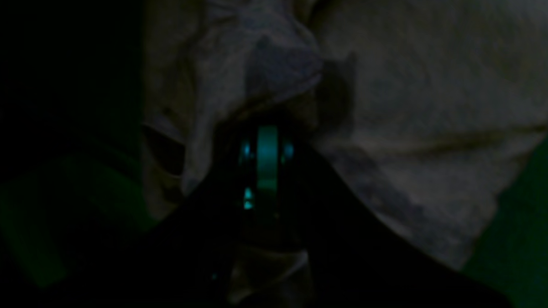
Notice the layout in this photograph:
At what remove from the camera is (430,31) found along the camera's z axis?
9.7 cm

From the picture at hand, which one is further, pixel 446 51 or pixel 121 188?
pixel 121 188

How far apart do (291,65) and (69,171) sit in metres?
0.270

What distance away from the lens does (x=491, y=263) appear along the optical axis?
13.8 cm

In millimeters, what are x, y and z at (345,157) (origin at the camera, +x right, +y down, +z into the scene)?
(33, 2, 117)

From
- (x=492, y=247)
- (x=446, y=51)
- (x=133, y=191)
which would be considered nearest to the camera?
(x=446, y=51)

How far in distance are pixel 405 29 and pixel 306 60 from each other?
40 millimetres

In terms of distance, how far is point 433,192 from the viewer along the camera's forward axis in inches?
4.61

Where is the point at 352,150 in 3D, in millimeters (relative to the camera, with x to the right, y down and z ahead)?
(36, -2, 116)

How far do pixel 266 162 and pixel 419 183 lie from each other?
7.7 cm

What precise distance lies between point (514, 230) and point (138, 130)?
0.248 meters

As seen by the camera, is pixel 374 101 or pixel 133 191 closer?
pixel 374 101

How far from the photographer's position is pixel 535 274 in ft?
0.433

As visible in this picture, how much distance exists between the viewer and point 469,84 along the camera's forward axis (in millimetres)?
100

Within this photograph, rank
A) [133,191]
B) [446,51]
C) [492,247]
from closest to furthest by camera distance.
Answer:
[446,51]
[492,247]
[133,191]

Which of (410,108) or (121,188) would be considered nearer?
(410,108)

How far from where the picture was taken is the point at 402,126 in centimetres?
11.1

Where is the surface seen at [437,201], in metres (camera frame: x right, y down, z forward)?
(0.077, 0.022, 0.118)

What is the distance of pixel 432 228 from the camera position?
0.120 metres

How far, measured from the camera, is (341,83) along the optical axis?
110mm

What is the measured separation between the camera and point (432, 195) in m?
0.117

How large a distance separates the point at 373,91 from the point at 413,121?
0.022m

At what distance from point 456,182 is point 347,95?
6.5cm
